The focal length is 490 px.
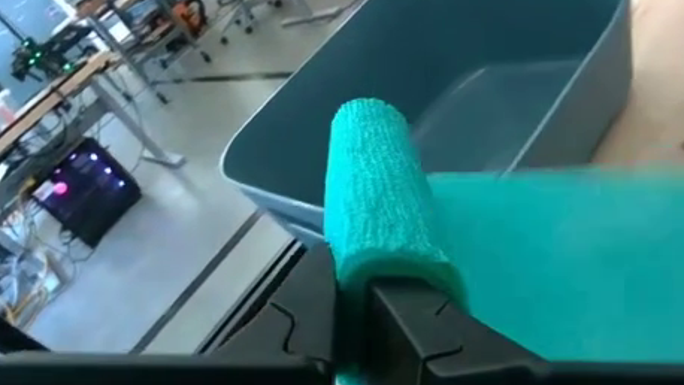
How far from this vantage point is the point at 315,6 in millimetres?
3449

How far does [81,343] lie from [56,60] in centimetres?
172.2

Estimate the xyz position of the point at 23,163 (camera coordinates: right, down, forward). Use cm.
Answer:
(-186.3, -16.9, 263.6)

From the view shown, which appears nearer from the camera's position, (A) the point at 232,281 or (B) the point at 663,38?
(B) the point at 663,38

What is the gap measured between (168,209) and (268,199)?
244.3 cm

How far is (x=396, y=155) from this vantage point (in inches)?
4.72

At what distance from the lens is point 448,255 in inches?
3.53

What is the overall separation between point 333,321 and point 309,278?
0.050 ft

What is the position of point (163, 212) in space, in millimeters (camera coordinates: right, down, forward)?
(-975, 110, 2557)

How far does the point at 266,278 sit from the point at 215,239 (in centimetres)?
178.7

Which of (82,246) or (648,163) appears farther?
(82,246)

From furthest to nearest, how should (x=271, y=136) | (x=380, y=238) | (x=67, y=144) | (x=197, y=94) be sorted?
(x=197, y=94), (x=67, y=144), (x=271, y=136), (x=380, y=238)

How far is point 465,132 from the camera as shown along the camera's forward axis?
412 millimetres

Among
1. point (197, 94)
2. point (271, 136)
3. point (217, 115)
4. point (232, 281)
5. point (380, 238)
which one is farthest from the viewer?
point (197, 94)

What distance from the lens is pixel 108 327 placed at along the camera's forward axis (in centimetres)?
204.1

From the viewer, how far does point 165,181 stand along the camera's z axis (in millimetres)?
2839

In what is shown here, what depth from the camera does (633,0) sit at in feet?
1.407

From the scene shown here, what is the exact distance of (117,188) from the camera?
2.748 meters

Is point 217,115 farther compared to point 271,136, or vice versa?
point 217,115

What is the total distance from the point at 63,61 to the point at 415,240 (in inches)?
129.03

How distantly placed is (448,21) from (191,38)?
13.772 feet

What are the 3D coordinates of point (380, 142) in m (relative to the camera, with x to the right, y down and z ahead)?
(0.009, -0.013, 0.126)

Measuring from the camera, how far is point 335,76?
15.32 inches
